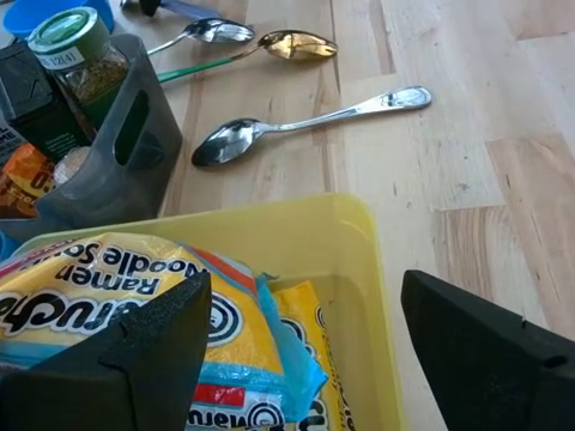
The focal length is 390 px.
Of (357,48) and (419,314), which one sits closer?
(419,314)

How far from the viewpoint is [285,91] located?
31.9cm

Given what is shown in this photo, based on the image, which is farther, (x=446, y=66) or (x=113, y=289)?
(x=446, y=66)

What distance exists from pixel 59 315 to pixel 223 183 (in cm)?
16.7

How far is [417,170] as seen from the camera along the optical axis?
25.1 centimetres

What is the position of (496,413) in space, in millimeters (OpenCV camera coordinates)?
(38, 36, 70)

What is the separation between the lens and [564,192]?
22.2 centimetres

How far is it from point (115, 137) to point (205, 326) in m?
0.17

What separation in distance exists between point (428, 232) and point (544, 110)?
11.8 centimetres

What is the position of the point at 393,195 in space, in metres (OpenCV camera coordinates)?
(0.066, -0.012, 0.245)

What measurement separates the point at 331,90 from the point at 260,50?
94 mm

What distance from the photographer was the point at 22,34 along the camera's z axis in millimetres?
407

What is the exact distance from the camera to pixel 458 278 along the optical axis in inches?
8.21

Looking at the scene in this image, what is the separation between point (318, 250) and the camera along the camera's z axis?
204mm

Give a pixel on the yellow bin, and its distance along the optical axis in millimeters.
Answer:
[347, 259], 207 millimeters

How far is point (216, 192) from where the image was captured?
27.6 centimetres

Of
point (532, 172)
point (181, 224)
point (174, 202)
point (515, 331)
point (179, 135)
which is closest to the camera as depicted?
point (515, 331)

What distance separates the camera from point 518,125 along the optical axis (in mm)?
254
